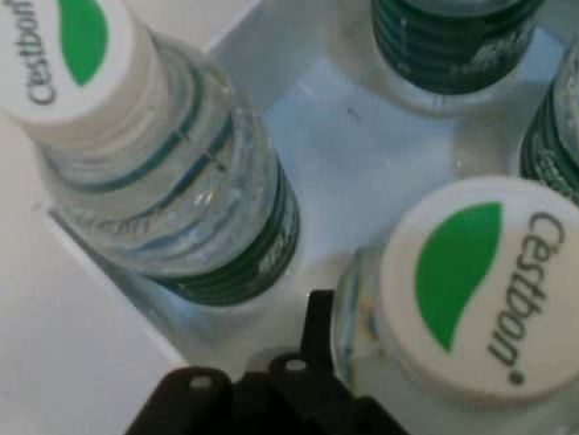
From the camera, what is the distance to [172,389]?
0.131m

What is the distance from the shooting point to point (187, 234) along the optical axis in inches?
8.23

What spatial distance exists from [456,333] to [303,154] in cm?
21.4

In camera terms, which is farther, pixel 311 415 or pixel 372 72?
pixel 372 72

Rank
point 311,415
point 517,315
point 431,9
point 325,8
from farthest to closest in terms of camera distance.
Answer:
1. point 325,8
2. point 431,9
3. point 517,315
4. point 311,415

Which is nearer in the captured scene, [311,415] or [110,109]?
[311,415]

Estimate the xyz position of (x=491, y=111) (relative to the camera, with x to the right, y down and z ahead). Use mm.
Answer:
(85, -45, 335)

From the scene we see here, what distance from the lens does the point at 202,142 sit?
7.36 inches

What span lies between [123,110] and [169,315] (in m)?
0.191

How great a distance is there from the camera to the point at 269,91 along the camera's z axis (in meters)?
0.337

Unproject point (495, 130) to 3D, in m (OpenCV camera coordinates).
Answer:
(0.086, -0.037, 0.333)

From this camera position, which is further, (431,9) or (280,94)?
(280,94)

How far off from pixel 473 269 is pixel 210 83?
0.081m

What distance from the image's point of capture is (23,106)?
0.490 feet

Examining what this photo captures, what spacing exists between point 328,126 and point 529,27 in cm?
10.1

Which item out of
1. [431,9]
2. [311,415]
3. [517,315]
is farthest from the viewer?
[431,9]

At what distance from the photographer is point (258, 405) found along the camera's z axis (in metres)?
0.135

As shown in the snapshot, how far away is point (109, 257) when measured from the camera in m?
0.223

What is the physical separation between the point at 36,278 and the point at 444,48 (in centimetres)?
19.9

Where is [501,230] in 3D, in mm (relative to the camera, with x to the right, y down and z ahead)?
(38, 2, 142)

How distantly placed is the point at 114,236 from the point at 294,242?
100mm

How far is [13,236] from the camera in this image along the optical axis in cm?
35.5

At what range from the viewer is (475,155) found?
331mm
